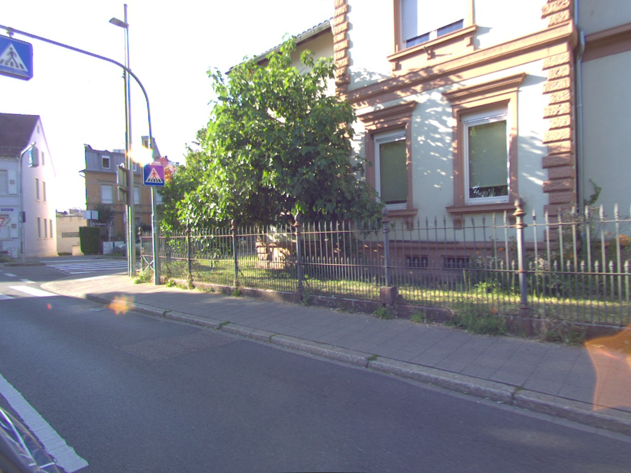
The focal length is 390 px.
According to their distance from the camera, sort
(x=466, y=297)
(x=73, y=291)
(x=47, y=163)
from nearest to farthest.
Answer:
(x=466, y=297)
(x=73, y=291)
(x=47, y=163)

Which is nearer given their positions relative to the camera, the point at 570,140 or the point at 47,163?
the point at 570,140

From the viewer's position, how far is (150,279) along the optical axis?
473 inches

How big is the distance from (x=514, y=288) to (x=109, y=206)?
4151 centimetres

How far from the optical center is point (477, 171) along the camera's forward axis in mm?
8832

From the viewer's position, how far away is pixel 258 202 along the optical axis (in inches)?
372

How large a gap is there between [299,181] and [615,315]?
215 inches

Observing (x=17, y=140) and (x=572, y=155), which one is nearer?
(x=572, y=155)

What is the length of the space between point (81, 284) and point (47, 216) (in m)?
33.5

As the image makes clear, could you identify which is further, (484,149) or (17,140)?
(17,140)

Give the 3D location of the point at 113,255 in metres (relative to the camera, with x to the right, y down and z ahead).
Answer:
(-15.51, 1.43, 30.78)

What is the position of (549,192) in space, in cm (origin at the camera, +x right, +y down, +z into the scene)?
(453, -84, 748)

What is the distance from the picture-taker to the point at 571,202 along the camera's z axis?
21.6ft

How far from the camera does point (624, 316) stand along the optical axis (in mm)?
4838

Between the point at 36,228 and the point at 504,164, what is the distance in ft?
138

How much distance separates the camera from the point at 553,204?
745 cm

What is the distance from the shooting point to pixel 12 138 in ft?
116

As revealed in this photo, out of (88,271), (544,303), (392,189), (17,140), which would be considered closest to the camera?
(544,303)

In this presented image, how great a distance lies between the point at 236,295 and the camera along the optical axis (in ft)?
29.3

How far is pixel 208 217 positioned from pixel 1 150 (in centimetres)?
3317

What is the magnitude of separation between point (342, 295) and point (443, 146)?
164 inches

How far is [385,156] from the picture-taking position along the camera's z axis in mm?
10499

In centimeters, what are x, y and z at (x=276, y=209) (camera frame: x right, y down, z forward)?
(-89, -61, 904)
